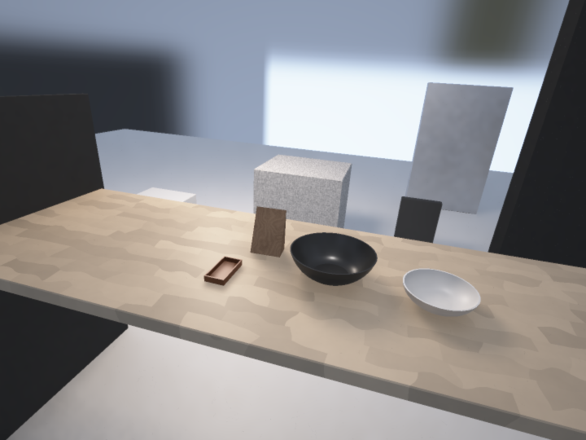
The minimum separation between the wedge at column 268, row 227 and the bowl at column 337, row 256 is 4.8 centimeters.
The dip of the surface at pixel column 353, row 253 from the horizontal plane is 53 deg.
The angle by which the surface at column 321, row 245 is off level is 55 deg.
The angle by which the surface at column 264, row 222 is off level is 66 deg.
